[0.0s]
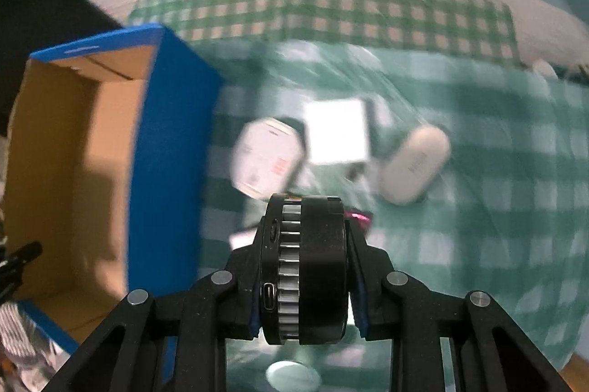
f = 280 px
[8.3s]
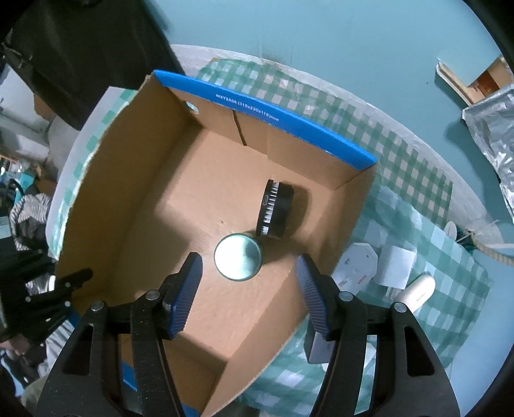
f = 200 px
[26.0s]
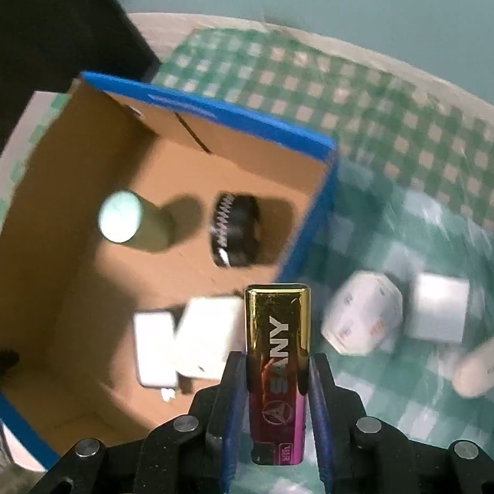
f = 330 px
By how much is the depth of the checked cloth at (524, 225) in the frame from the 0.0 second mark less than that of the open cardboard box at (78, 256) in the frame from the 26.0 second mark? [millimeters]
99
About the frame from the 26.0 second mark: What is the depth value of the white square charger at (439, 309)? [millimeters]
238
